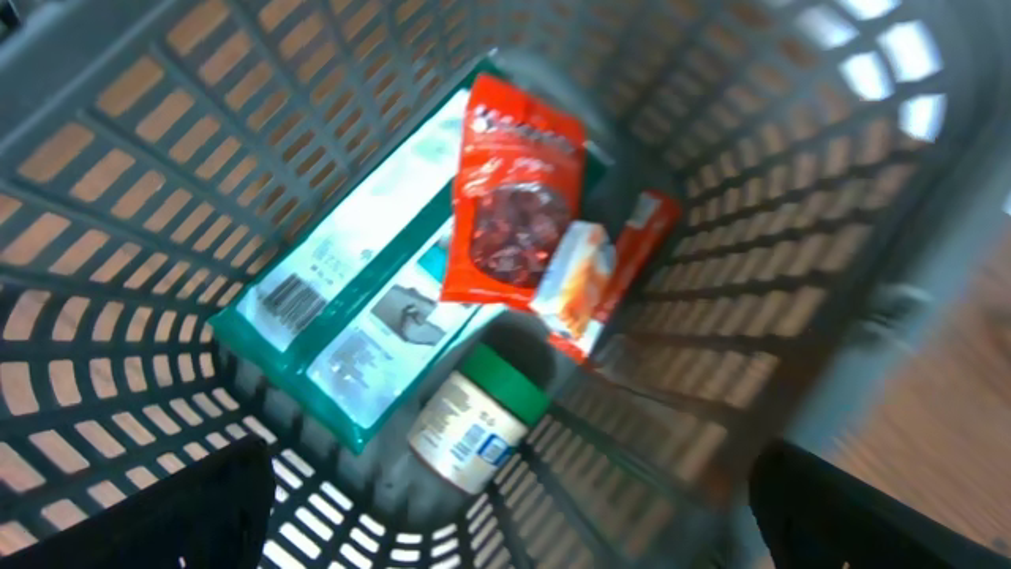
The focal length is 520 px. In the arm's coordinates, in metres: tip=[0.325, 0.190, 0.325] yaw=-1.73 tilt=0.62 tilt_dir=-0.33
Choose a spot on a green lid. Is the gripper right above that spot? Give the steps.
Green lid: pixel (506, 384)
Spot straight below the gripper: (463, 393)
Error right in the picture ≈ 0.027 m
Error up in the picture ≈ 0.005 m
Picture right, in the arm's axes = (cos(yaw), sin(yaw)) = (cos(-1.73), sin(-1.73)) = (-0.159, -0.987)
Picture up, in the arm's axes = (-sin(yaw), cos(yaw)) = (0.987, -0.159)
Move = error right × picture right + error up × picture up = 0.027 × (-0.159, -0.987) + 0.005 × (0.987, -0.159) = (0.001, -0.027) m
New position = tip + move = (0.325, 0.190) + (0.001, -0.027) = (0.326, 0.163) m
Length of the move = √(0.001² + (-0.027)²) = 0.027 m
Lined up (within 0.02 m)? 0.027 ≥ 0.02, so no
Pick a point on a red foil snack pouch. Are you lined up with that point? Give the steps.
Red foil snack pouch: pixel (509, 207)
Spot straight below the gripper: (463, 393)
Error right in the picture ≈ 0.030 m
Error up in the picture ≈ 0.129 m
Picture right, in the arm's axes = (cos(yaw), sin(yaw)) = (cos(-1.73), sin(-1.73)) = (-0.159, -0.987)
Picture up, in the arm's axes = (-sin(yaw), cos(yaw)) = (0.987, -0.159)
Move = error right × picture right + error up × picture up = 0.030 × (-0.159, -0.987) + 0.129 × (0.987, -0.159) = (0.123, -0.050) m
New position = tip + move = (0.325, 0.190) + (0.123, -0.050) = (0.448, 0.140) m
Length of the move = √(0.123² + (-0.050)²) = 0.133 m
Lined up (within 0.02 m)? 0.133 ≥ 0.02, so no
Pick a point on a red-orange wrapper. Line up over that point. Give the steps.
Red-orange wrapper: pixel (646, 229)
Spot straight below the gripper: (463, 393)
Error right in the picture ≈ 0.148 m
Error up in the picture ≈ 0.128 m
Picture right, in the arm's axes = (cos(yaw), sin(yaw)) = (cos(-1.73), sin(-1.73)) = (-0.159, -0.987)
Picture up, in the arm's axes = (-sin(yaw), cos(yaw)) = (0.987, -0.159)
Move = error right × picture right + error up × picture up = 0.148 × (-0.159, -0.987) + 0.128 × (0.987, -0.159) = (0.103, -0.166) m
New position = tip + move = (0.325, 0.190) + (0.103, -0.166) = (0.428, 0.024) m
Length of the move = √(0.103² + (-0.166)²) = 0.195 m
Already lined up (within 0.02 m)? 0.195 ≥ 0.02, so no
